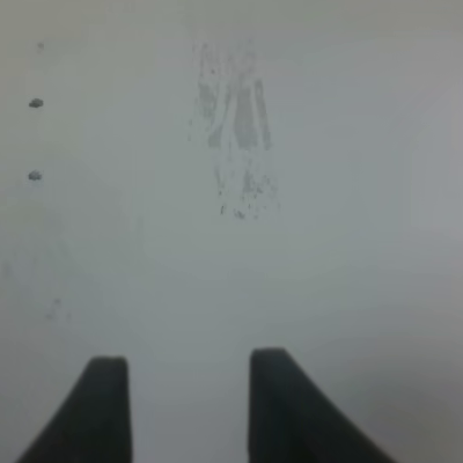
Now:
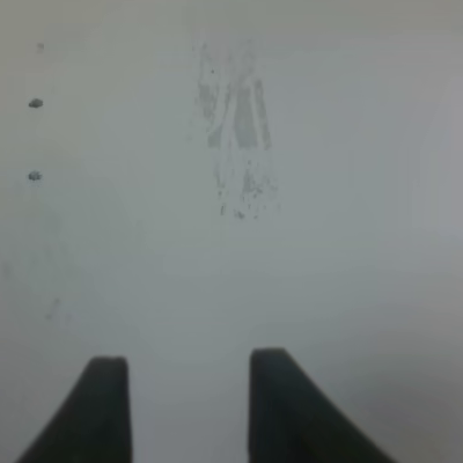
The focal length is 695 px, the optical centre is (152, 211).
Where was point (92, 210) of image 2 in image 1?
[91, 210]
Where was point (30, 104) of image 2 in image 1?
[30, 104]
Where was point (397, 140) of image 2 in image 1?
[397, 140]
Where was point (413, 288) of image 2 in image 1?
[413, 289]
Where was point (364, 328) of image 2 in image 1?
[363, 328]
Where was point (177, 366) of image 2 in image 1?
[177, 366]
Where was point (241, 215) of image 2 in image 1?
[241, 216]
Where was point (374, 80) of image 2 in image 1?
[374, 80]
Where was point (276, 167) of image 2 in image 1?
[275, 167]
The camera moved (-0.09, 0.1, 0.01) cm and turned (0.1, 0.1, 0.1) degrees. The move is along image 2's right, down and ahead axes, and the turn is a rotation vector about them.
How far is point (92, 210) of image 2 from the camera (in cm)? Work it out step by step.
Match in image 1: (91, 210)
Lens distortion: small
With the camera's turn undone = (91, 210) rotated by (-0.1, -0.1, -0.1) degrees = (90, 211)
Disparity in x = 90 - 92 = -2 px, too small to triangulate
Estimated depth ~ 46.5 cm
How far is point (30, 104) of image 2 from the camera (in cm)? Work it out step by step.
Match in image 1: (30, 104)
Lens distortion: small
With the camera's turn undone = (30, 104) rotated by (-0.1, -0.1, -0.1) degrees = (29, 105)
Disparity in x = 29 - 30 = -1 px, too small to triangulate
Estimated depth ~ 53.2 cm
